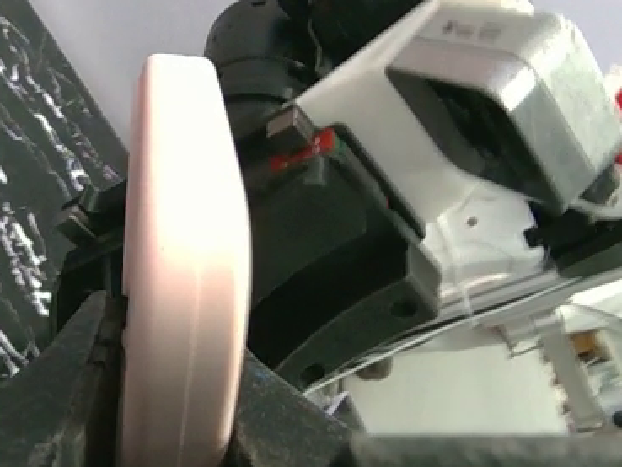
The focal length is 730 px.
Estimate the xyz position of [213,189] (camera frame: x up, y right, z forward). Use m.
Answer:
(0.005, -0.012, 0.088)

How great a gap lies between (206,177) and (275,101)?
15.5cm

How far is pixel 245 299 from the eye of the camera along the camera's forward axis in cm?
8.5

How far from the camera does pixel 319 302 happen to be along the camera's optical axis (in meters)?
0.216

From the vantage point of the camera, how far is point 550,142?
0.573 ft

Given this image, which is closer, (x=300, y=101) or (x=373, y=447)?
(x=373, y=447)

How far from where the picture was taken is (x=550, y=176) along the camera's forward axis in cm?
18.0

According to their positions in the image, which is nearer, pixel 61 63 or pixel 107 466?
pixel 107 466

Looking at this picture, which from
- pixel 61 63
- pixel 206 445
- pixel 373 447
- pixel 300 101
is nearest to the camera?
pixel 373 447

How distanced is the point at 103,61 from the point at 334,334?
0.625 metres

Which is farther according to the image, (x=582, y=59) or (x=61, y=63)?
(x=61, y=63)

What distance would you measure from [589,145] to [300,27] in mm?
125

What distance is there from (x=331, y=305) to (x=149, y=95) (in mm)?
121

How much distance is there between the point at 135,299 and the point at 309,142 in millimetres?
119

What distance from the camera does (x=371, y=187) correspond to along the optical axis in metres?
0.204

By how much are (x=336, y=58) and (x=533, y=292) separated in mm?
615

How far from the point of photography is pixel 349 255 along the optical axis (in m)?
0.215

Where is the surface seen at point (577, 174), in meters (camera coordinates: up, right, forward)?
(0.014, 0.060, 0.182)

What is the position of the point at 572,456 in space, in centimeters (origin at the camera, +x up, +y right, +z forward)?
(-1.0, 1.2, 3.7)

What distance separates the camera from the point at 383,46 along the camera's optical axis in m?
0.204

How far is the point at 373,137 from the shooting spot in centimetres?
21.3

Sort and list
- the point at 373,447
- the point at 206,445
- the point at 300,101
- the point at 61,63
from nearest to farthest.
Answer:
1. the point at 373,447
2. the point at 206,445
3. the point at 300,101
4. the point at 61,63

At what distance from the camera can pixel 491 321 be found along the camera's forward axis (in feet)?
2.731
